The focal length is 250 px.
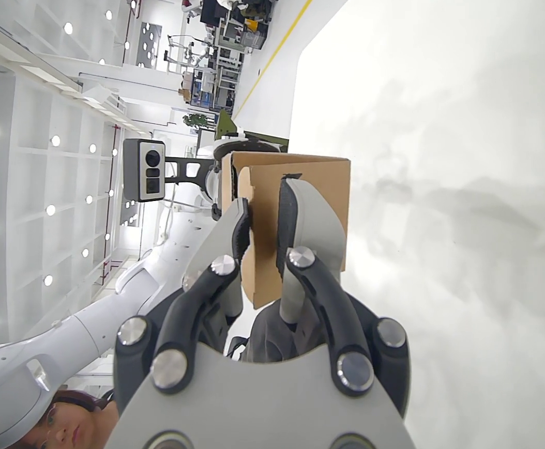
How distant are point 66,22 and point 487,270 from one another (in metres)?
6.462

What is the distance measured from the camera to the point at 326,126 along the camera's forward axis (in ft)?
1.522

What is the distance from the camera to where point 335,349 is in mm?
65

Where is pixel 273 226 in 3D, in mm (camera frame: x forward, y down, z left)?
(138, 1, 1)

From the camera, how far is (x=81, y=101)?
4.430 metres

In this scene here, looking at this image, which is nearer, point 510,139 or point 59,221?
point 510,139

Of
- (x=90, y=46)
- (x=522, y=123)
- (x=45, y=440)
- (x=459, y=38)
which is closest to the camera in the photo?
(x=522, y=123)

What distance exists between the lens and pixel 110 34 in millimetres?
4983

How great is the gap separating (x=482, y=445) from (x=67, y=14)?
260.39 inches

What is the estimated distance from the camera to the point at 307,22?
6.804 ft

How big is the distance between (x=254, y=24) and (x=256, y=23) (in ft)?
0.134

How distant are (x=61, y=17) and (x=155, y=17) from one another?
7.864ft

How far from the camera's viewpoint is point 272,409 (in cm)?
5.4

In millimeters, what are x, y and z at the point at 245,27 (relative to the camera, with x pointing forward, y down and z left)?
(3417, -3003, 440)

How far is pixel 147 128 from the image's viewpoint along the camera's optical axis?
6034 mm

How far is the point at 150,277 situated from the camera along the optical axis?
46.2 centimetres

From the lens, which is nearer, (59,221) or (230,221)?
(230,221)

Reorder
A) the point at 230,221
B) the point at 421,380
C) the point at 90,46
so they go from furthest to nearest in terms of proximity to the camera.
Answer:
the point at 90,46 → the point at 421,380 → the point at 230,221

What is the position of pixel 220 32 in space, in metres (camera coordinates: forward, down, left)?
(3.625, -3.107, 0.871)

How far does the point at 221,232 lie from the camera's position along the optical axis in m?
0.106

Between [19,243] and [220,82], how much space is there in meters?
4.602

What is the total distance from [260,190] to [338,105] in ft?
1.211

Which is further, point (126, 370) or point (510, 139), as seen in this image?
point (510, 139)
